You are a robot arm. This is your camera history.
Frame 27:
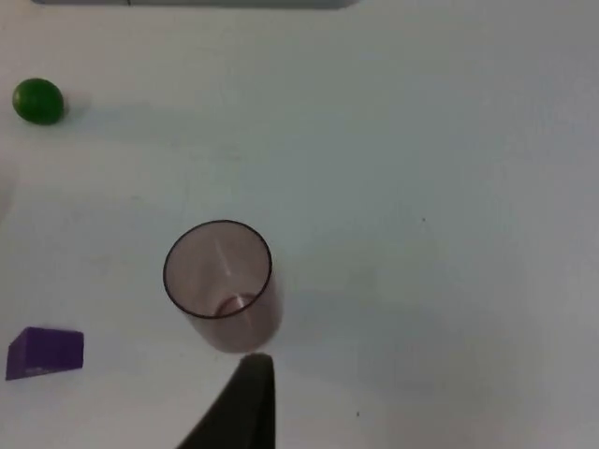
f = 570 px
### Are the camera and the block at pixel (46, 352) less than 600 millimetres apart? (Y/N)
Y.

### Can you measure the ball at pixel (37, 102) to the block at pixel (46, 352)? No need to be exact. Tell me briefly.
~248 millimetres

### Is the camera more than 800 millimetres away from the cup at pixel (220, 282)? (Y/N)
N.

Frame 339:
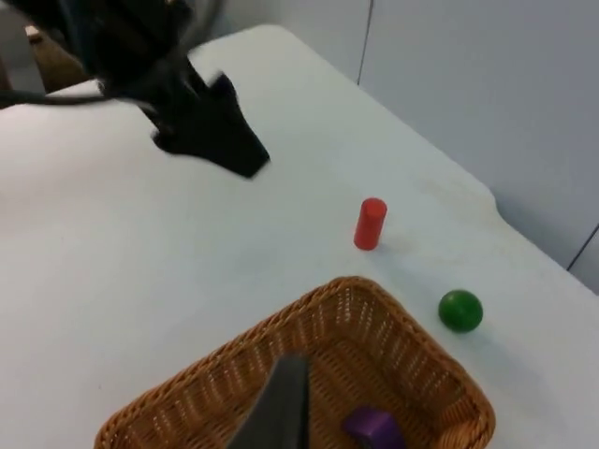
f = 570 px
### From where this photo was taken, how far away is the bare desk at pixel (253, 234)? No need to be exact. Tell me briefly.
About 686 millimetres from the camera.

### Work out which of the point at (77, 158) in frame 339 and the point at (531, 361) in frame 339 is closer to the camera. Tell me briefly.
Looks like the point at (531, 361) in frame 339.

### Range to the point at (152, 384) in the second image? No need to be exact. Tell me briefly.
It's about 549 millimetres away.

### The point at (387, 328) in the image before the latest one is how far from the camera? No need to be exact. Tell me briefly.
About 431 millimetres from the camera.

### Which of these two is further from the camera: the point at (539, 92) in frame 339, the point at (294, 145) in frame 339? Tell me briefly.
The point at (294, 145) in frame 339, by depth.

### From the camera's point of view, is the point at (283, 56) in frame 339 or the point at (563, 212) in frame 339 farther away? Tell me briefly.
The more distant is the point at (283, 56) in frame 339.

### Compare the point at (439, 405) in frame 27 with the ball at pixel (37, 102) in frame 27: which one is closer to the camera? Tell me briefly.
The nearer one is the point at (439, 405) in frame 27.

